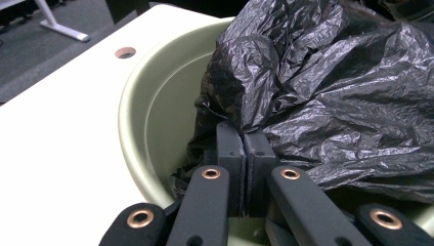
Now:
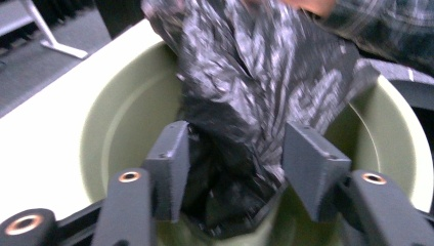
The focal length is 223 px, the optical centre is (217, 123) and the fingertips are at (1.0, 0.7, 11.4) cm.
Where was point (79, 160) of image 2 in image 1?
[130, 134]
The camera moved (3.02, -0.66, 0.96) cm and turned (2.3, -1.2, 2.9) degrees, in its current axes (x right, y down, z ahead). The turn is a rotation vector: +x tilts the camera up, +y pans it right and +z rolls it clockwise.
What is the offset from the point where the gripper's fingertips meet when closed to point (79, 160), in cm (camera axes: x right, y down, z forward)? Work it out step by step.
In image 1: (130, 134)
Lens distortion: small
With the camera's turn undone = (130, 134) rotated by (-2.3, 1.2, -2.9) degrees = (136, 147)
Shift in x = 136 - 79 = 57 px
Pixels from centre = 136 - 217 = -81 px
Depth = (focal length * move right - pixels from centre * move ahead) / shift = (223 * 3.02 - (-81) * 0.96) / 57 = (673.46 - (-77.76)) / 57 = 751.22 / 57 = 13.2 cm
Right of the camera = (x - centre x) * depth / focal length = (79 - 217) * 13.2 / 223 = -8.2 cm
Down from the camera = (y - centre y) * depth / focal length = (160 - 123) * 13.2 / 223 = 2.2 cm
Offset = (right, down, depth) - fingertips = (-8.2, 2.2, 13.2) - (1.0, 0.7, 11.4) = (-9.2, 1.5, 1.8) cm
Is that point where the fingertips would close? no
